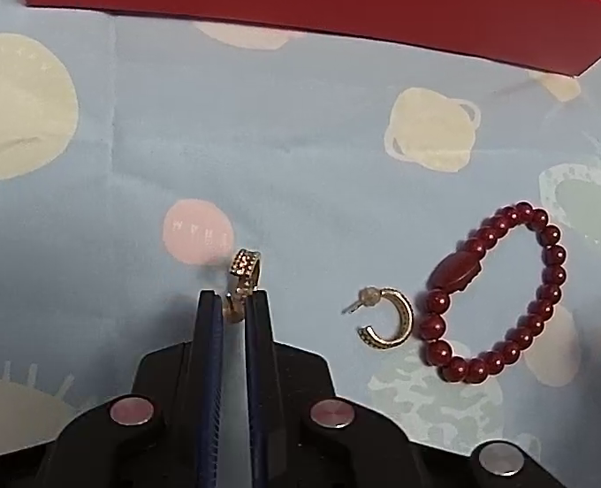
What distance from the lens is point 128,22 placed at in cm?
15.6

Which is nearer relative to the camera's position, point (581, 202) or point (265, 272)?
point (265, 272)

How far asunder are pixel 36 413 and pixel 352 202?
0.350 feet

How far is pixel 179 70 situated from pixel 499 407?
0.147 m

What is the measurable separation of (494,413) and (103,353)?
117 millimetres

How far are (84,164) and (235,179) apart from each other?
1.69 inches

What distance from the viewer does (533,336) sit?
17.0 cm

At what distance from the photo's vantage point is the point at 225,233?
0.148 meters

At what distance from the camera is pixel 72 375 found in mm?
122

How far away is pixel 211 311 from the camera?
11.2 cm

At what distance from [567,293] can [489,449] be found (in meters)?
0.134

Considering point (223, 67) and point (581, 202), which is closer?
point (223, 67)

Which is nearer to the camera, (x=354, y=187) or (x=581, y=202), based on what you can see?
(x=354, y=187)

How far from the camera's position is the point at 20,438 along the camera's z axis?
0.371 feet

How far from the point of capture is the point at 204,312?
0.112 m

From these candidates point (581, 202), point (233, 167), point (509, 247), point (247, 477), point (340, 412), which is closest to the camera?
point (340, 412)

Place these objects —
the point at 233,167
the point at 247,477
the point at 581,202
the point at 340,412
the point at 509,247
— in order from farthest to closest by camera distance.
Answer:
the point at 581,202, the point at 509,247, the point at 233,167, the point at 247,477, the point at 340,412

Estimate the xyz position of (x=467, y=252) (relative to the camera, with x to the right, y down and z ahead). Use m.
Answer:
(0.053, 0.004, 0.168)

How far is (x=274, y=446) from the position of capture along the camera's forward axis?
3.06 inches

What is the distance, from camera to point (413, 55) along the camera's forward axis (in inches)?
7.60

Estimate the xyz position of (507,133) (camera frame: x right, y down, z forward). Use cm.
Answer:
(8.1, -4.0, 19.8)

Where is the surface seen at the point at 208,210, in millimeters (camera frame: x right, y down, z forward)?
(-25, -9, 148)

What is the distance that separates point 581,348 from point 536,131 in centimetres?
8.8
